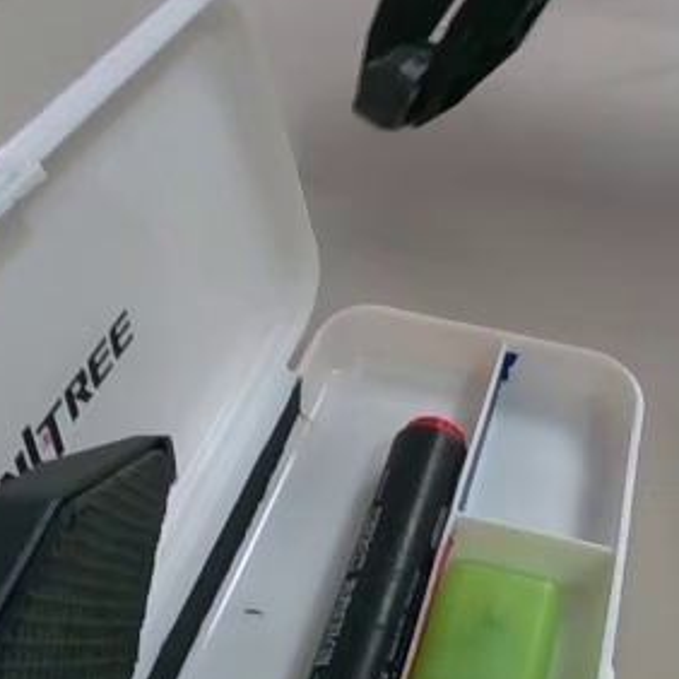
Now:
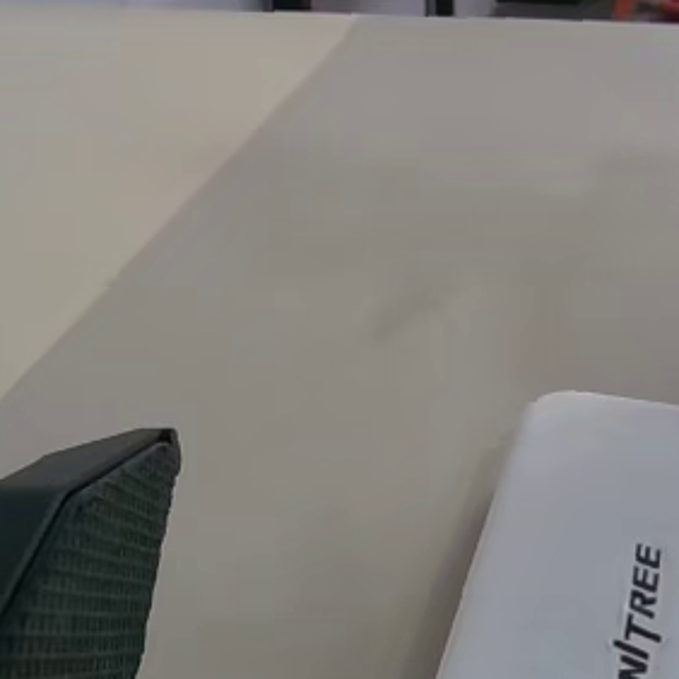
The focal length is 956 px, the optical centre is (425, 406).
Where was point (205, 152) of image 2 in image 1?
out of view
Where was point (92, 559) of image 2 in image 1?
on the gripper
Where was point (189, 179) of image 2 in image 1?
out of view
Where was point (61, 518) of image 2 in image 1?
on the gripper
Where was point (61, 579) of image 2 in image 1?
on the gripper
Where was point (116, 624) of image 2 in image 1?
on the gripper
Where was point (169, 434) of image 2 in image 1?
on the gripper
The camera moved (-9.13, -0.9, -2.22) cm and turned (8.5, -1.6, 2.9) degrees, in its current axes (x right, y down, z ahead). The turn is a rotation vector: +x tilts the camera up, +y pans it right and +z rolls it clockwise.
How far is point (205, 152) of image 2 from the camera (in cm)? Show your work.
Same point in image 1: out of view, so can't triangulate
Depth ~ 55.9 cm
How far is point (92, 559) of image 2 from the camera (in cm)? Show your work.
Same point in image 1: it moves with the camera, so can't triangulate
Depth ~ 7.8 cm
